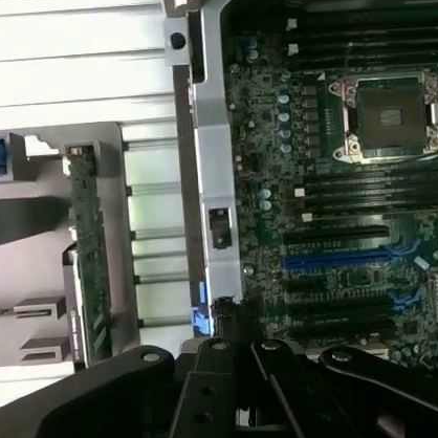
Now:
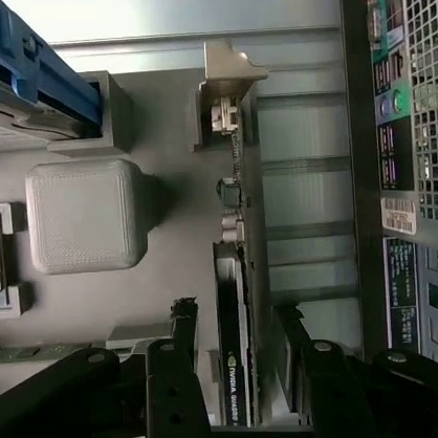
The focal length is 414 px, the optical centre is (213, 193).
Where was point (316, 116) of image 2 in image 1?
[168, 154]
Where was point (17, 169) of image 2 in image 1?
out of view
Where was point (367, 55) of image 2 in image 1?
[189, 115]
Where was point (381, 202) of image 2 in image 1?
hidden
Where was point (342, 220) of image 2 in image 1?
[183, 226]
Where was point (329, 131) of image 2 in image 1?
[173, 164]
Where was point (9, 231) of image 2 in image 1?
out of view
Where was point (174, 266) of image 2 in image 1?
hidden
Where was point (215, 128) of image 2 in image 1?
[69, 170]
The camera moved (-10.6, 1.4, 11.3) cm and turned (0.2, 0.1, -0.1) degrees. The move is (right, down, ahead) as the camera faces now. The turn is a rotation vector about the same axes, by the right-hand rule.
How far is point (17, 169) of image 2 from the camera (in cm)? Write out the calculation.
Same point in image 1: out of view, so can't triangulate
Depth by eye: about 24.0 cm
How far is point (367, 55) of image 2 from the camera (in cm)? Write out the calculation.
Same point in image 1: (189, 115)
Lens distortion: small
Corrected for the turn = (189, 115) rotated by (-0.2, -0.1, 0.1) degrees = (188, 116)
Parallax in x = 188 - 367 = -179 px
Pixels from centre = 188 - 213 = -25 px
Depth = (focal length * move right - pixels from centre * move ahead) / parallax = (414 * (-10.6) - (-25) * 11.3) / (-179) = (-4388.4 - (-282.5)) / (-179) = -4105.9 / (-179) = 22.9 cm
